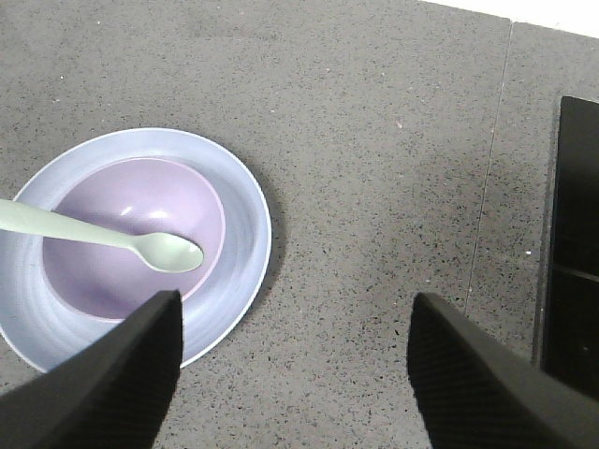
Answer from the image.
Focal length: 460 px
> Is the mint-green spoon at (167, 253) to your left, gripper-wise? Yes or no?
Yes.
> What's the camera depth reading for the lavender bowl at (138, 195) in inches? Spell it out.
Sixteen inches.
> Along the approach axis only, how far from the fingertips to the mint-green spoon at (167, 253) in inches? Spell it out.
Nine inches.
> Left or right: where is the lavender bowl at (138, 195) relative to the jaws?
Left.
